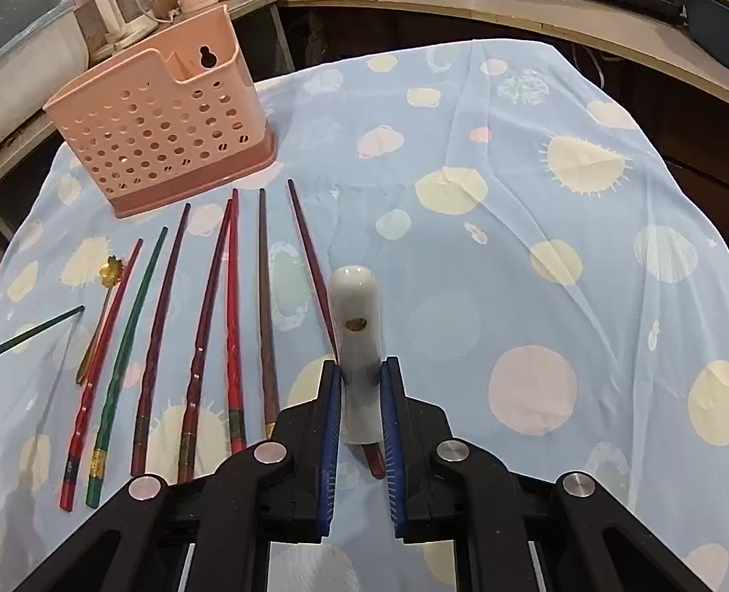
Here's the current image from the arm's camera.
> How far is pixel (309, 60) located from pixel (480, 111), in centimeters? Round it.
The distance is about 79 centimeters.
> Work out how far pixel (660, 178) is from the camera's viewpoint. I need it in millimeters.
The camera is 234 millimeters from pixel (660, 178).
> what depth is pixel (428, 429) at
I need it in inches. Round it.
Roughly 3 inches from the viewpoint.
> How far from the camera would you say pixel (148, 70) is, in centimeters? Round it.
Depth: 25 centimeters.
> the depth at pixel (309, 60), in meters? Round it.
Roughly 0.93 meters from the viewpoint.
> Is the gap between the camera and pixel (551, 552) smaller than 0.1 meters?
yep
